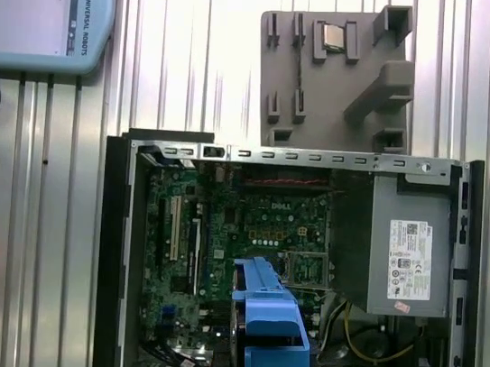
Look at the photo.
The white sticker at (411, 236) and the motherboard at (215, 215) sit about 24.6 centimeters from each other.
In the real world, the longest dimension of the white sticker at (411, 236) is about 7.7 centimeters.
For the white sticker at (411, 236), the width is 4.1 centimeters.
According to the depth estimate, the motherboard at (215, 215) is 48.9 centimeters from the camera.
